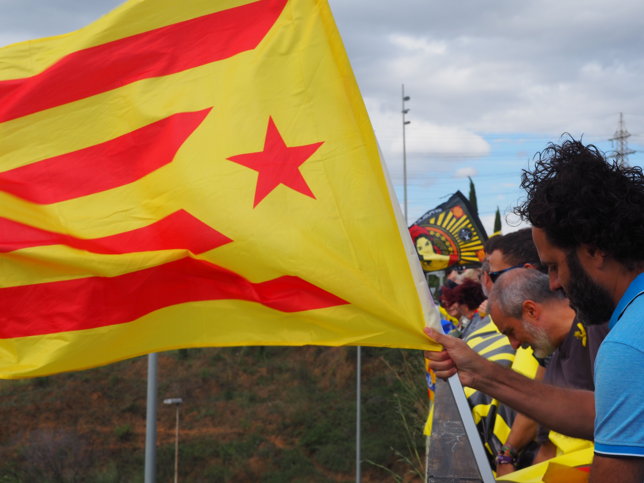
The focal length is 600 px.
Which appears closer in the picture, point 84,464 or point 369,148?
point 369,148

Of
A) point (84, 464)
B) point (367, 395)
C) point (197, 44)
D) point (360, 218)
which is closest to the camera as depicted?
point (360, 218)

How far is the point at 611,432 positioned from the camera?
1215mm

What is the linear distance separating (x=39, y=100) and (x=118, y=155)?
450 millimetres

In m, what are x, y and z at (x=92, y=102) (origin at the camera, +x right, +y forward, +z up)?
(-1.04, 2.73, 0.63)

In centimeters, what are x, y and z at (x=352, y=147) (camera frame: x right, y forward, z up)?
(12, 239, 37)

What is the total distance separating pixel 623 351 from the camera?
122 centimetres

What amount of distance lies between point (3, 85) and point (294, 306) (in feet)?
5.60

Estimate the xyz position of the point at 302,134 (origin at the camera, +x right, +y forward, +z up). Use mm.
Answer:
(-78, 2475, 441)

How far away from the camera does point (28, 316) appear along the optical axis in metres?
2.59

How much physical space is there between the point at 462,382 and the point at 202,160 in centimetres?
138

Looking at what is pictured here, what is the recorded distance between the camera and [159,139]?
266cm

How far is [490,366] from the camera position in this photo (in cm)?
211

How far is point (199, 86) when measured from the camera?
267 centimetres

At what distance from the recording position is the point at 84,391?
26.3 meters

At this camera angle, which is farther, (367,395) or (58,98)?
(367,395)

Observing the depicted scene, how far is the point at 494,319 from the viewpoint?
2928 millimetres

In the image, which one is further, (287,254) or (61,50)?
(61,50)

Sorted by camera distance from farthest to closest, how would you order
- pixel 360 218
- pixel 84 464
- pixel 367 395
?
pixel 367 395
pixel 84 464
pixel 360 218

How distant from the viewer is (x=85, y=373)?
2750 centimetres

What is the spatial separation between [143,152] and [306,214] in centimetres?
85

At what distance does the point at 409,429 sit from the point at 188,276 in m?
10.0

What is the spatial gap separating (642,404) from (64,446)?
928 inches
